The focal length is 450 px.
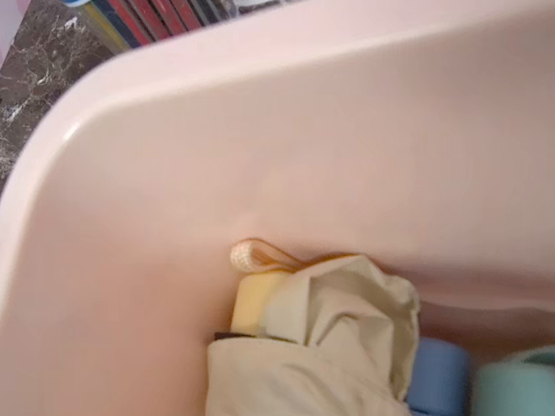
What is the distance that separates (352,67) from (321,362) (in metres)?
0.063

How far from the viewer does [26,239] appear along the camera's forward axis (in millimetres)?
87

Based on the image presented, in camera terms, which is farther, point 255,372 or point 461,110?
point 255,372

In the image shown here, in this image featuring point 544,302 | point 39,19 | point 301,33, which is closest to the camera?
point 301,33

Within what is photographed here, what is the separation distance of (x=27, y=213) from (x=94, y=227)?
16mm

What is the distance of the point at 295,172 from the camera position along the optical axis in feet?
0.337

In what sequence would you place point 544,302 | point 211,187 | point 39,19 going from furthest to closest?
1. point 39,19
2. point 544,302
3. point 211,187

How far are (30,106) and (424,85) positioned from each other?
0.402 m

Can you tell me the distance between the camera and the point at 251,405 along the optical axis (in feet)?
0.350

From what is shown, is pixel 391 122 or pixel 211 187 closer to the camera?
pixel 391 122

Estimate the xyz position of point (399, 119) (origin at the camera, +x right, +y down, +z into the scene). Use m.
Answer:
(0.021, -0.014, 0.087)

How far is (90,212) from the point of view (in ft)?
0.322

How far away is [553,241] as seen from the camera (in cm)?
11.3

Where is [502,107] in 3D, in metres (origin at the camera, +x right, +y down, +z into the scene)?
(0.035, -0.014, 0.083)

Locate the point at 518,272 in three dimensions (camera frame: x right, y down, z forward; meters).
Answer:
(0.061, 0.017, 0.126)

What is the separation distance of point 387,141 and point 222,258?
2.37 inches

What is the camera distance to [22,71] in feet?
1.364

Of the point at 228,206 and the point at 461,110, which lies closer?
the point at 461,110

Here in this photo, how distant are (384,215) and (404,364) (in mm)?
39

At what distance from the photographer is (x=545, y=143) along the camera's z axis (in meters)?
0.088

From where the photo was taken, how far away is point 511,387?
5.13 inches

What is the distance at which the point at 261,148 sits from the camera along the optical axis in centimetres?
9.8

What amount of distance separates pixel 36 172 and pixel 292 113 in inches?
2.15
